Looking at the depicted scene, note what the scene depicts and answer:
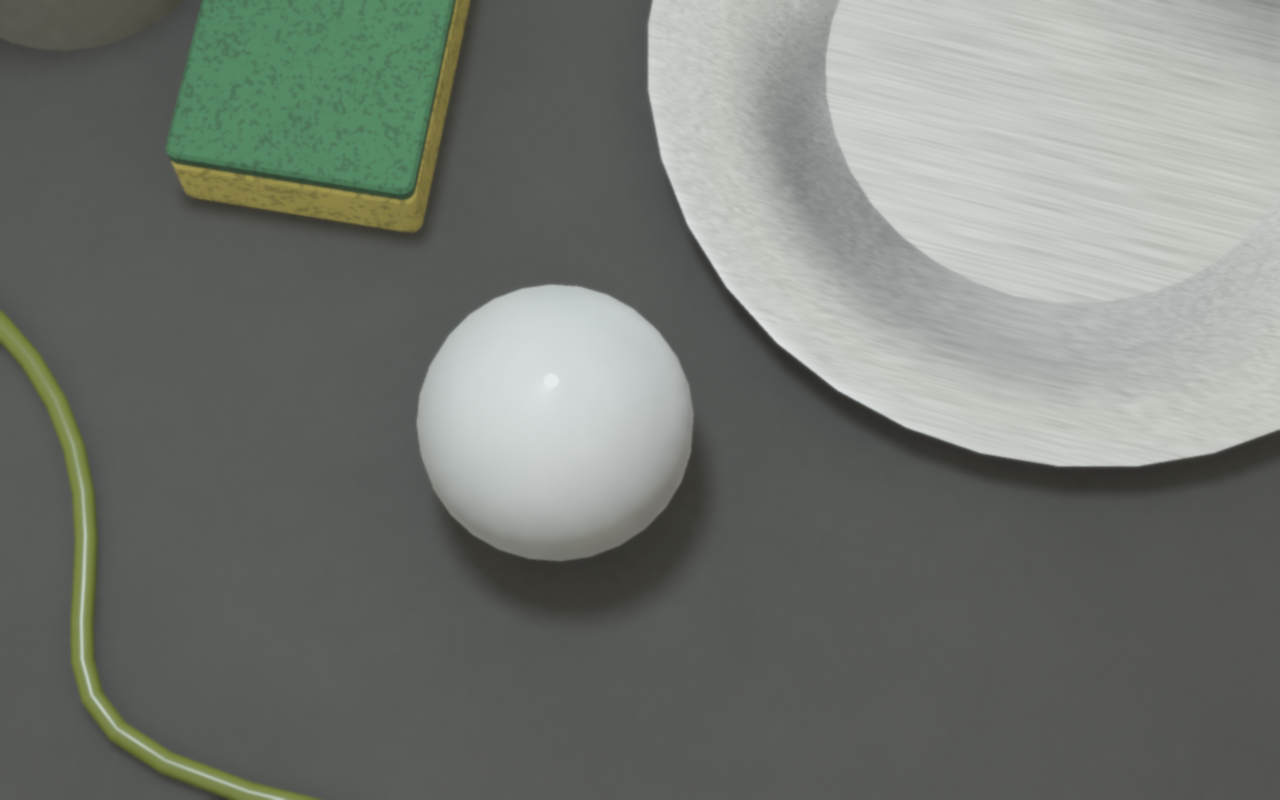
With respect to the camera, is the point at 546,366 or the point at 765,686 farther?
the point at 765,686

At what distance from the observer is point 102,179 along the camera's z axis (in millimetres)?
634

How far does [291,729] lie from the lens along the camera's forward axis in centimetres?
59.0

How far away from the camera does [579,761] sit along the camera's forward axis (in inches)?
23.15

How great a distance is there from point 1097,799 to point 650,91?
0.213m

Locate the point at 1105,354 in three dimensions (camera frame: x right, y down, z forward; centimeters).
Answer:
(11.9, -1.2, 61.0)

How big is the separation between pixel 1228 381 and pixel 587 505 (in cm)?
17.1

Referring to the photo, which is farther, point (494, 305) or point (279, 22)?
point (279, 22)

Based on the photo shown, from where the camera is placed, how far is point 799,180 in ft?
2.049

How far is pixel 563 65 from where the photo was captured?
25.37 inches

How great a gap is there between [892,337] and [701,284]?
0.053 meters

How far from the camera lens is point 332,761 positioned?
23.15 inches

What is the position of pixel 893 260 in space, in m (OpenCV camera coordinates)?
(0.066, -0.036, 0.621)

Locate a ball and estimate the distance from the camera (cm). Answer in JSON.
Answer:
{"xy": [555, 423], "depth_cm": 54.6}

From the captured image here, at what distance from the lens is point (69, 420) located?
0.609 m

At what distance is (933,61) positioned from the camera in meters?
0.641

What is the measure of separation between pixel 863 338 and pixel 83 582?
205mm

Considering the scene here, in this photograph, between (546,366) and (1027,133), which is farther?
(1027,133)
